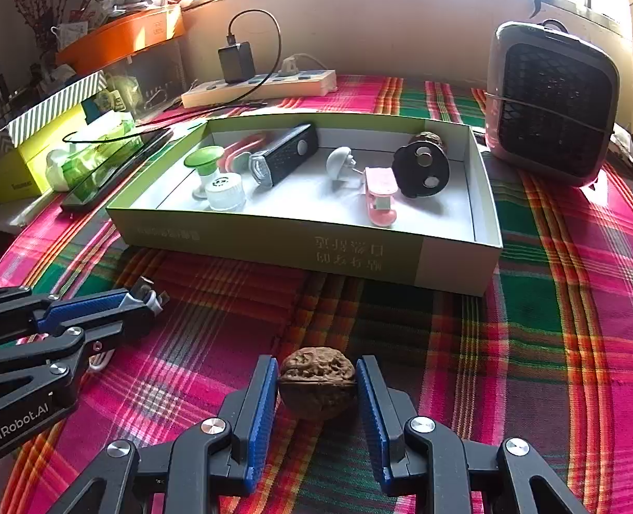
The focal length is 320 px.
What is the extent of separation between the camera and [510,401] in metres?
0.110

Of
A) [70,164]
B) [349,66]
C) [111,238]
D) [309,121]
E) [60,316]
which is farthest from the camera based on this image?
[349,66]

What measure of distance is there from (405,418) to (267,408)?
1.69 inches

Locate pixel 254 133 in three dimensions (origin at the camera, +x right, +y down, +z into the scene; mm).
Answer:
(-57, -116, 279)

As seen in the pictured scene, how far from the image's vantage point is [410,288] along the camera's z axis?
0.524 feet

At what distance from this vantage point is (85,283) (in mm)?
193

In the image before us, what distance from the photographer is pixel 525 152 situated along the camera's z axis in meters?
0.219

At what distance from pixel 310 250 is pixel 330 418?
0.082 meters

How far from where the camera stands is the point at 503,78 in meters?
0.196

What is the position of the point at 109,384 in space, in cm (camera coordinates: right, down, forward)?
(-11.0, 6.5, 13.4)

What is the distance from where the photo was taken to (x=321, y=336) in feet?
0.479

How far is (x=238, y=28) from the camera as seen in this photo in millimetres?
516

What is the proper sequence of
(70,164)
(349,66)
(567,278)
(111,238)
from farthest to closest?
(349,66)
(70,164)
(111,238)
(567,278)

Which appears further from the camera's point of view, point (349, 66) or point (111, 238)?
point (349, 66)

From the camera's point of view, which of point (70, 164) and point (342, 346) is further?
point (70, 164)

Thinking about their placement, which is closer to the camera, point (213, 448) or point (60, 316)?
point (213, 448)

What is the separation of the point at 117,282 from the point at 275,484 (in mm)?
167

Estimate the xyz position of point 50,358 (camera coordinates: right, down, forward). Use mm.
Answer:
(-103, 36, 87)

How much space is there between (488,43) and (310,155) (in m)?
0.435

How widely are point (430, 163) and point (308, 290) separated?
11.9 cm

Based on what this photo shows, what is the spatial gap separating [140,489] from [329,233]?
0.127 meters

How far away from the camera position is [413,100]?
0.382 meters

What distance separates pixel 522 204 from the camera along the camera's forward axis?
20.4 cm
